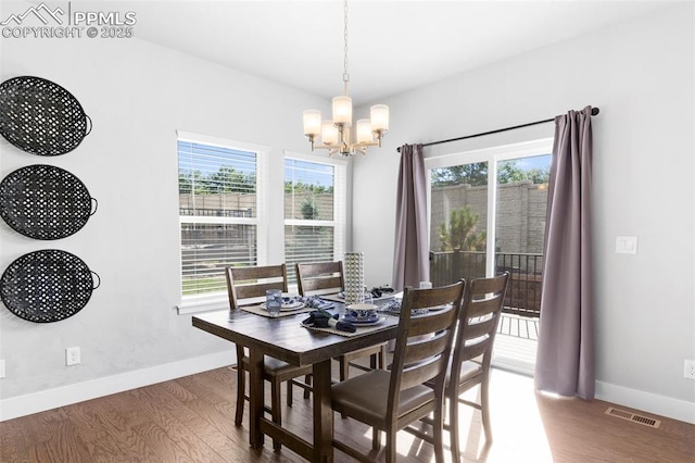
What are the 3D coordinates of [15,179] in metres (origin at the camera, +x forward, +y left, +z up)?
(2.56, 2.21, 0.34)

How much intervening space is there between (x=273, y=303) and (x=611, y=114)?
2.80m

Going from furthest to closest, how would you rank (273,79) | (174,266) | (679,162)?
(273,79)
(174,266)
(679,162)

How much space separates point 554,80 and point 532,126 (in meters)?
0.38

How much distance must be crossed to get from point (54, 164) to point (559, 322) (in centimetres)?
392

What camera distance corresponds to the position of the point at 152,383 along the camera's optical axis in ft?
10.4

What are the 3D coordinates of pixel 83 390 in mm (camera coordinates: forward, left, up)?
(2854, 1960, -1179)

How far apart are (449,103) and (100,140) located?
10.2 feet

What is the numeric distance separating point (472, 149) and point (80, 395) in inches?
151

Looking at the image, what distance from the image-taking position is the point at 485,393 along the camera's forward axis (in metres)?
2.24

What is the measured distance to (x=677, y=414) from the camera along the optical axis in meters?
2.60

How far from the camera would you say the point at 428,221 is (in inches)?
163

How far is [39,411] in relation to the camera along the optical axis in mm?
2668

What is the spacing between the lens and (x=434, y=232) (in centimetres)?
411

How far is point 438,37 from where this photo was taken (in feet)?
10.0

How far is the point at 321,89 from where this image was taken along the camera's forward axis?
4.23m

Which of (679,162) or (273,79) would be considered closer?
(679,162)

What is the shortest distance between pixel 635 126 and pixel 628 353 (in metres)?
1.65

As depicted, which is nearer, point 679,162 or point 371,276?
point 679,162

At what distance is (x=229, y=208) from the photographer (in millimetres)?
3773

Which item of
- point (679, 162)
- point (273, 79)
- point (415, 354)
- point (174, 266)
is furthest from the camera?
point (273, 79)

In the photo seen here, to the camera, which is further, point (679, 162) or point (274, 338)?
point (679, 162)

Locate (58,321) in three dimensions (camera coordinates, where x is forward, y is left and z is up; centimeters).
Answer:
(274, 206, -64)
